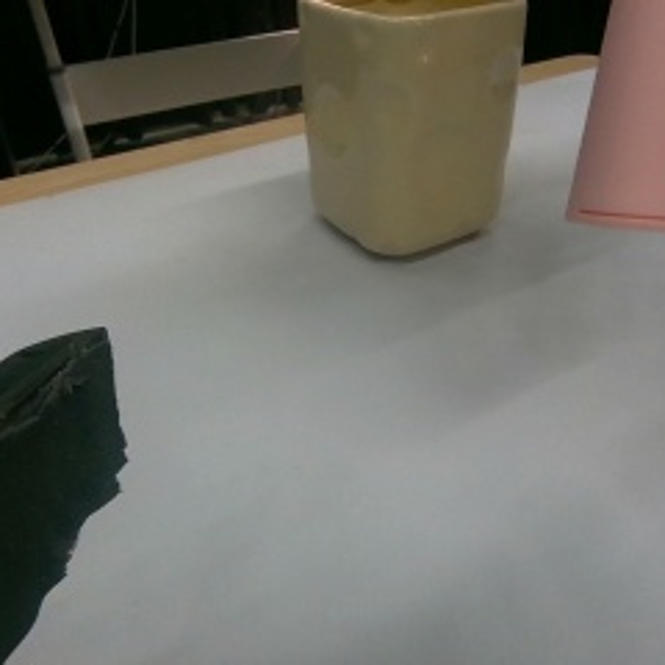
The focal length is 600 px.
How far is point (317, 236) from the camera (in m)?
0.323
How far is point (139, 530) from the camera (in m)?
0.184
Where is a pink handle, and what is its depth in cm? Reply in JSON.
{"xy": [635, 139], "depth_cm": 16.1}
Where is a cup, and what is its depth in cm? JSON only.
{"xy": [411, 62], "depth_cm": 23.8}
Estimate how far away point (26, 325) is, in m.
0.265
